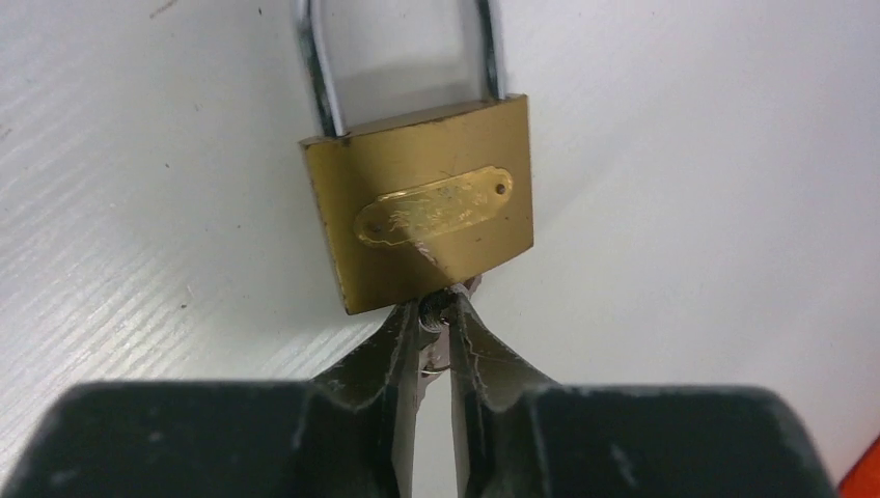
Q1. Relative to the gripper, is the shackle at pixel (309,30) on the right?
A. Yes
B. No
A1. B

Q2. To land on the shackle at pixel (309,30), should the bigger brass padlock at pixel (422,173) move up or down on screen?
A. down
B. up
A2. B

